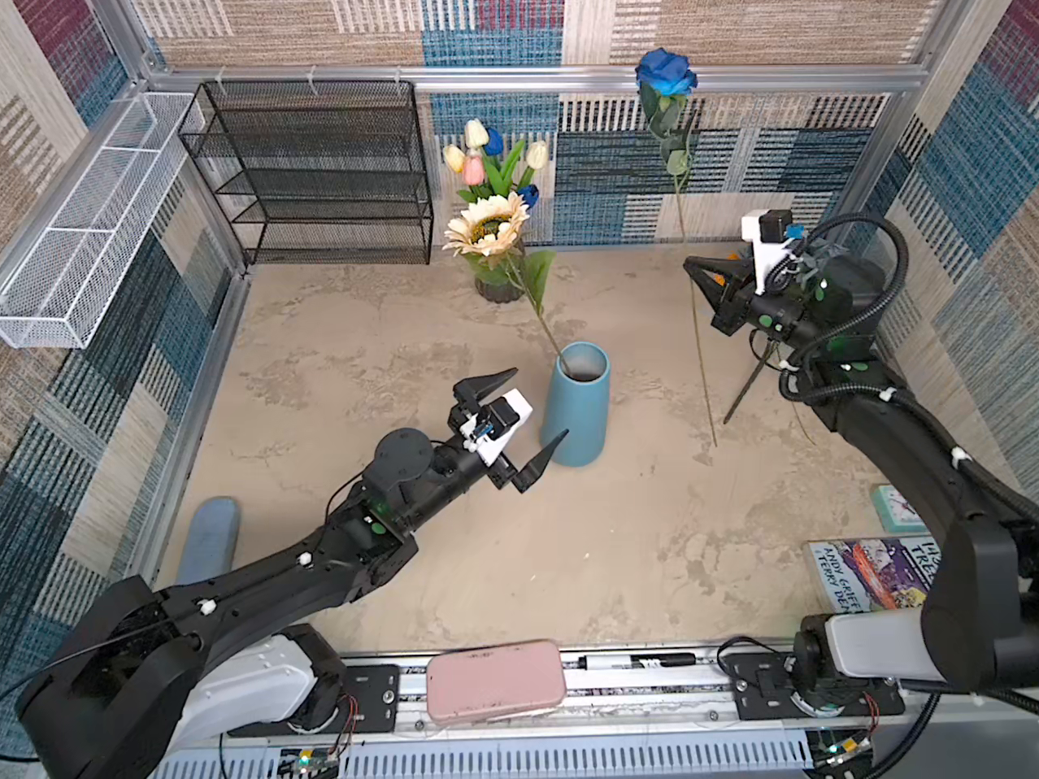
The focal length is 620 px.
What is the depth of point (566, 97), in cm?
103.3
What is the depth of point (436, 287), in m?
1.182
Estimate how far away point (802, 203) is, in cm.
121.9
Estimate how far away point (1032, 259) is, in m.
0.797
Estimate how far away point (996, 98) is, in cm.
85.0
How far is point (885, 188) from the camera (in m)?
1.113
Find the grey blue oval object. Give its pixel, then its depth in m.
(211, 540), 0.840 m
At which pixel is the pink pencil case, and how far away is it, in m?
(529, 677), 0.747 m
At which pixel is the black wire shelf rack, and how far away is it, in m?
(301, 171), 1.130 m
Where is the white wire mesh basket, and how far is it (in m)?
(82, 255), 0.754 m
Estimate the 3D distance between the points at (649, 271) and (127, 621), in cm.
98.4
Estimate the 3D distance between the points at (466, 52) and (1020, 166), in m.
0.783
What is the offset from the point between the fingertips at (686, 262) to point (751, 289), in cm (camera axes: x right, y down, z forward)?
5.0, 3.8, -8.8
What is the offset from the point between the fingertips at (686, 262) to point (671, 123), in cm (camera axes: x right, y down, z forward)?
-3.6, -16.0, -6.4
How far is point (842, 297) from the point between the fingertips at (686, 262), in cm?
20.6
